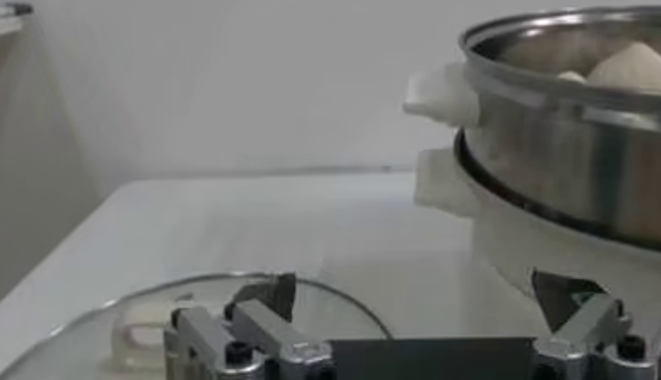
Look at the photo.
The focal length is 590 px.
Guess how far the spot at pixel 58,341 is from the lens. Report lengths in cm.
48.5

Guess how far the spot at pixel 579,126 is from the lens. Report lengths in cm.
26.3

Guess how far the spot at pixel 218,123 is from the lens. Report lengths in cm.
75.3

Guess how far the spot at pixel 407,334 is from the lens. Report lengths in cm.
45.9

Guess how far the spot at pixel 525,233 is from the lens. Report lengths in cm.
31.2

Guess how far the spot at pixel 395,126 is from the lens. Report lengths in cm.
73.1

